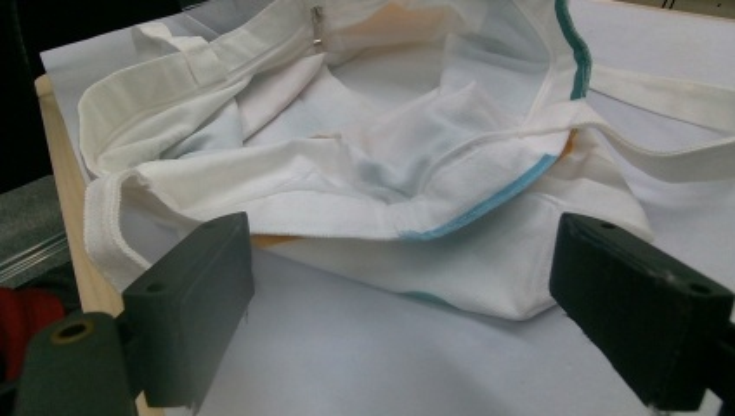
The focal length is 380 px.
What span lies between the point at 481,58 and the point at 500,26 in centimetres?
2.5

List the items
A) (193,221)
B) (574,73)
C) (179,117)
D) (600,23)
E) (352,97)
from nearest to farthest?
1. (193,221)
2. (574,73)
3. (179,117)
4. (352,97)
5. (600,23)

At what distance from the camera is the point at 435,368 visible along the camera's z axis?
14.7 centimetres

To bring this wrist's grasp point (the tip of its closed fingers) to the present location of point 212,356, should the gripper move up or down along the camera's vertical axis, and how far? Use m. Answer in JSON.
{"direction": "down", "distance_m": 0.023}

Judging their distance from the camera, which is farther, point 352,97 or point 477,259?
point 352,97

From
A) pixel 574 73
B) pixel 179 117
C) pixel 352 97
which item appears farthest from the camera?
pixel 352 97

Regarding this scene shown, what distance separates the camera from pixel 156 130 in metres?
0.248

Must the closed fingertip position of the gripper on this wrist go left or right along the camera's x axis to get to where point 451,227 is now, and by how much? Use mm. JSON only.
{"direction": "right", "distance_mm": 25}

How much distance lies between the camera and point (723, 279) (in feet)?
0.516

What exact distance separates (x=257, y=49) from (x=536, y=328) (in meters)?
0.285

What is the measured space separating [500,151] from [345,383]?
4.66 inches

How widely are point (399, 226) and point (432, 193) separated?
0.070ft

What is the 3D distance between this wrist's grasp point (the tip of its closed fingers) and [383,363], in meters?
0.068

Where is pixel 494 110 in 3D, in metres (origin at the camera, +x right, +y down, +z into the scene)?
(0.069, -0.053, 0.204)

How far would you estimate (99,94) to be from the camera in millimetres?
224

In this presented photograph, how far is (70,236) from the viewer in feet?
0.783

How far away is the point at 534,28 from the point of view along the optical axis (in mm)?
249

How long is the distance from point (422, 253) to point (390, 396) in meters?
0.062

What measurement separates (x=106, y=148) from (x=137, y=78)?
58 mm

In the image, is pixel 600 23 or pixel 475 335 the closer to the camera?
pixel 475 335

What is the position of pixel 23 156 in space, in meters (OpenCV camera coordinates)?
(-1.081, -0.159, 1.177)

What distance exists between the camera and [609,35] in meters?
0.334

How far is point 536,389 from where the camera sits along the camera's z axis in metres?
0.136

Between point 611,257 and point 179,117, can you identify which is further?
point 179,117

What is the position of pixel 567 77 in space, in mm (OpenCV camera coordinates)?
(117, -76, 217)

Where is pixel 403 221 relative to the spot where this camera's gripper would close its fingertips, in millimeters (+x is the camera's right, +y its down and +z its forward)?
(6, -1, 44)

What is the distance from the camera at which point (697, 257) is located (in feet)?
0.546
